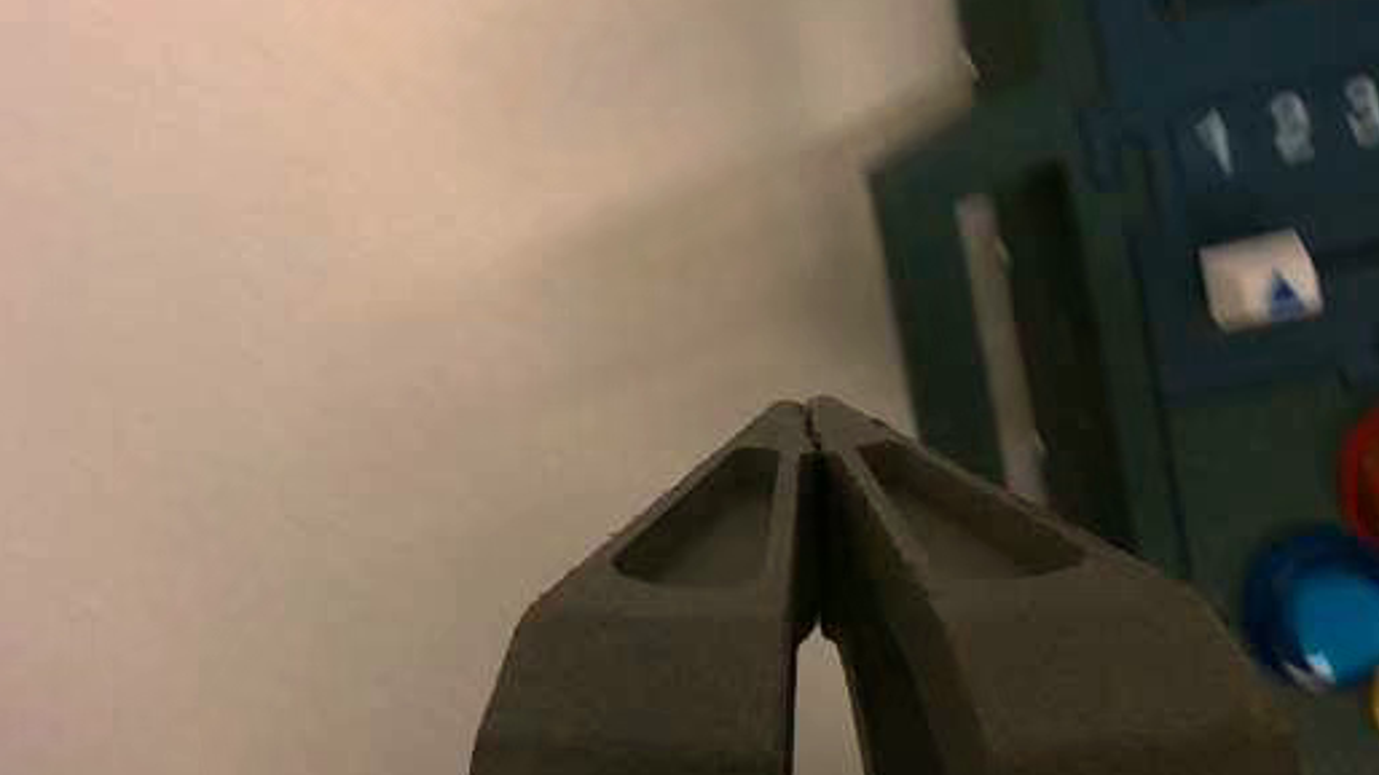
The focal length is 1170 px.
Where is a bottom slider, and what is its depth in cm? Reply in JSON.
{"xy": [1262, 285], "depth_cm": 23.5}
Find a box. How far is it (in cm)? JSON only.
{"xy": [1128, 237], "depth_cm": 23.7}
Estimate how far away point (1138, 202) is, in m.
0.236
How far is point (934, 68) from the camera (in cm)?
32.2
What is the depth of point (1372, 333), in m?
0.238
